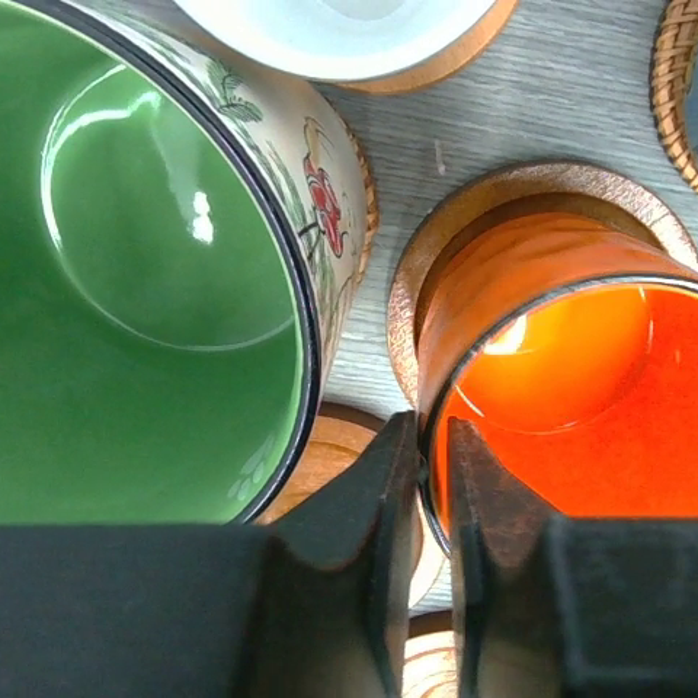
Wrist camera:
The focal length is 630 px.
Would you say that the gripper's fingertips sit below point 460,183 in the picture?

Yes

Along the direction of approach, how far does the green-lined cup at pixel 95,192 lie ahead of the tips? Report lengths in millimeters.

80 millimeters

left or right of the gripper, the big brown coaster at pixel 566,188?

Right

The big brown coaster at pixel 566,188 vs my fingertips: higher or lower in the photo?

Higher

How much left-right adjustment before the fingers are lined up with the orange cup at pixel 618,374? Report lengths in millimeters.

Right 62 millimeters

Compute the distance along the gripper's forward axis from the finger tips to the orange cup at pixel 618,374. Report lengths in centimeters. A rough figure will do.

4 centimeters

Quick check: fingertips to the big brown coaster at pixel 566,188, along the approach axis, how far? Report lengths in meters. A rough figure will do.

0.08 meters

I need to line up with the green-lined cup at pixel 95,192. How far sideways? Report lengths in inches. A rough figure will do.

Left 4 inches

